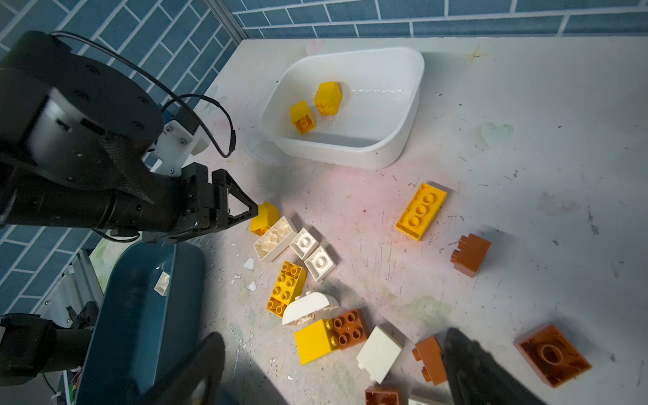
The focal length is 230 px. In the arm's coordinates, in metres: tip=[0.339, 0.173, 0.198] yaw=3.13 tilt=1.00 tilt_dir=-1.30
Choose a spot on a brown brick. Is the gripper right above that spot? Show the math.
Brown brick: at (470, 254)
Going straight down, the gripper lands at: (392, 339)
Error right in the picture: about 0.085 m
Error up in the picture: about 0.068 m
Picture right, in the arm's axes = (cos(yaw), sin(yaw)) = (cos(3.13), sin(3.13)) = (-1.000, 0.012)
Picture up, in the arm's axes = (-sin(yaw), cos(yaw)) = (-0.012, -1.000)
Move = error right * picture right + error up * picture up = 0.085 * (-1.000, 0.012) + 0.068 * (-0.012, -1.000) = (-0.086, -0.067) m
Goal = tip + move = (0.339, 0.173) + (-0.086, -0.067) = (0.253, 0.106) m
Length of the move = sqrt((-0.086)^2 + (-0.067)^2) = 0.109 m
Lined up (within 0.02 m)? 0.109 >= 0.02, so no
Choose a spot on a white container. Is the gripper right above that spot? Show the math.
White container: at (350, 154)
Going straight down, the gripper lands at: (392, 339)
Error right in the picture: about -0.020 m
Error up in the picture: about 0.197 m
Picture right, in the arm's axes = (cos(yaw), sin(yaw)) = (cos(3.13), sin(3.13)) = (-1.000, 0.012)
Picture up, in the arm's axes = (-sin(yaw), cos(yaw)) = (-0.012, -1.000)
Move = error right * picture right + error up * picture up = -0.020 * (-1.000, 0.012) + 0.197 * (-0.012, -1.000) = (0.018, -0.197) m
Goal = tip + move = (0.339, 0.173) + (0.018, -0.197) = (0.357, -0.024) m
Length of the move = sqrt(0.018^2 + (-0.197)^2) = 0.198 m
Lined up (within 0.02 m)? 0.198 >= 0.02, so no
